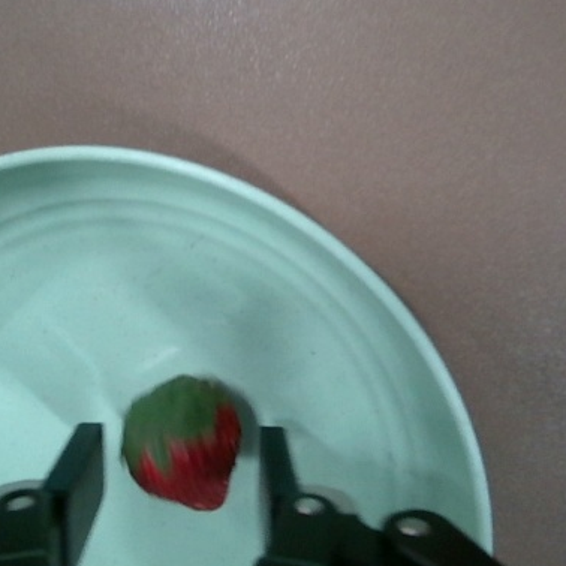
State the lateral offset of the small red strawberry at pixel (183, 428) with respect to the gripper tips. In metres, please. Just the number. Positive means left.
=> -0.002
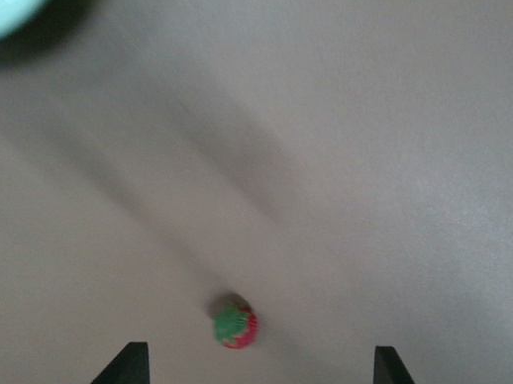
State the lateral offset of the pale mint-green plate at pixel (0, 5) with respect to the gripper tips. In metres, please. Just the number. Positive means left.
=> +0.160
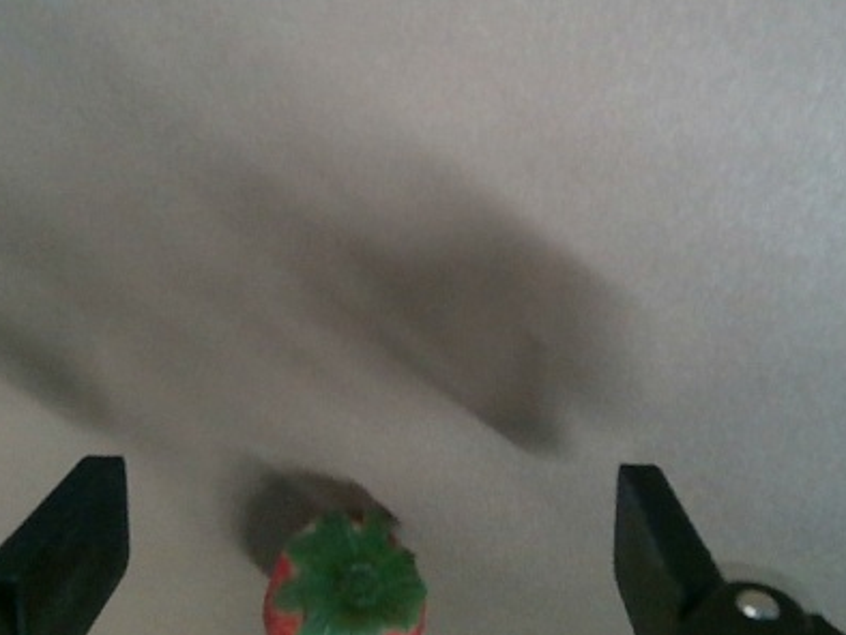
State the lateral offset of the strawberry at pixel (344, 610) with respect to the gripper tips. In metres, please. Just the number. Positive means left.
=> +0.005
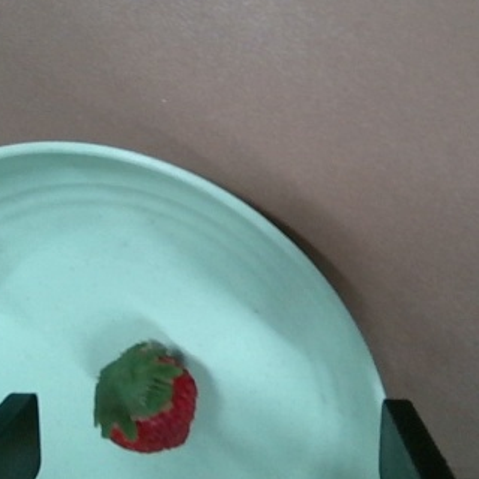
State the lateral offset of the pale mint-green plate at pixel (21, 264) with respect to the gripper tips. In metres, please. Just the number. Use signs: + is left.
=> +0.067
